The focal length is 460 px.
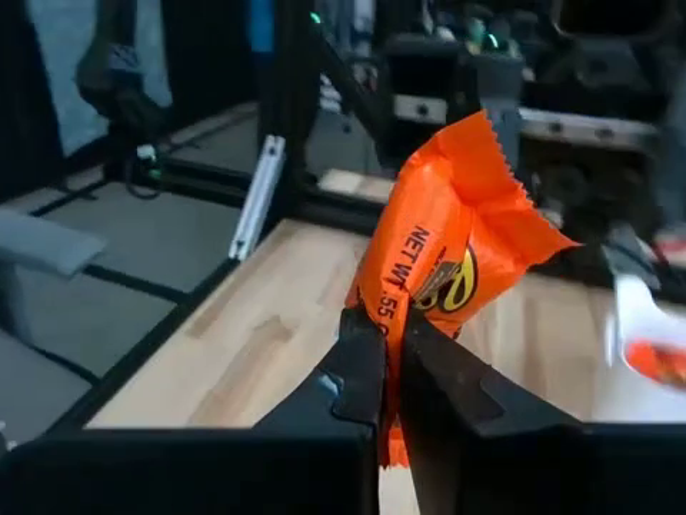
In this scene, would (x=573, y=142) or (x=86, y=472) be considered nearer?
(x=86, y=472)

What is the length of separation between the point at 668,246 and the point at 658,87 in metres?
0.518

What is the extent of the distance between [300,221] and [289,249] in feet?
0.240

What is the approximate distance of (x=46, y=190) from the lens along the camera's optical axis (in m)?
2.375

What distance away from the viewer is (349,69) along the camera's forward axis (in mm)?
503

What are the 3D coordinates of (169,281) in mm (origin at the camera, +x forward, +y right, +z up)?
(1798, -666, -90)

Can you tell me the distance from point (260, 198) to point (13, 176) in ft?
7.355

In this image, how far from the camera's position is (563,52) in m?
0.194

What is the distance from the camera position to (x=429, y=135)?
0.222 meters

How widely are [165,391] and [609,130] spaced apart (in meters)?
0.336

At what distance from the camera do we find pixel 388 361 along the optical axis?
0.283ft

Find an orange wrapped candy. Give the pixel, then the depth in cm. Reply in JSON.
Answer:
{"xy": [462, 245], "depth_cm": 10.6}

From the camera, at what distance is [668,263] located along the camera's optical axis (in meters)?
0.555

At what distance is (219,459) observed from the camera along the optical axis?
35 mm

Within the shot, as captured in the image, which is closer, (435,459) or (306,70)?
(435,459)

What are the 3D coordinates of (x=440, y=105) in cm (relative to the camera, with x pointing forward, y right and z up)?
(20.8, 4.4, 6.8)

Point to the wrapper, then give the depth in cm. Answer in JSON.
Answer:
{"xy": [390, 336], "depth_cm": 9.4}

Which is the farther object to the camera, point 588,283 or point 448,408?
point 588,283

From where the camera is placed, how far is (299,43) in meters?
0.497
